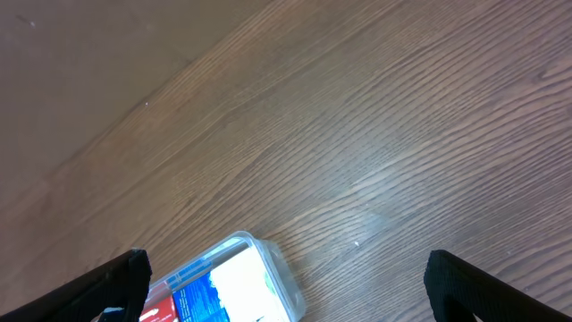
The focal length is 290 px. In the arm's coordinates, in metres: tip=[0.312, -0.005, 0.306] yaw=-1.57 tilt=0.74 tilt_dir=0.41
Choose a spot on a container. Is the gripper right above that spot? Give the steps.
Container: at (239, 241)
Going straight down, the gripper lands at: (365, 239)
Offset right in the image ≈ -0.157 m
Offset up in the image ≈ -0.004 m
Image right, in the arm's axes = (cos(yaw), sin(yaw)) = (cos(-1.57), sin(-1.57)) = (0.001, -1.000)
Image up, in the arm's axes = (-sin(yaw), cos(yaw)) = (1.000, 0.001)
Move = offset right × image right + offset up × image up = -0.157 × (0.001, -1.000) + (-0.004) × (1.000, 0.001) = (-0.004, 0.157) m
Target = tip + move = (0.312, -0.005) + (-0.004, 0.157) = (0.308, 0.152) m
Distance to move = √((-0.004)² + 0.157²) = 0.157 m
Lined up (within 0.02 m)? 0.157 ≥ 0.02, so no
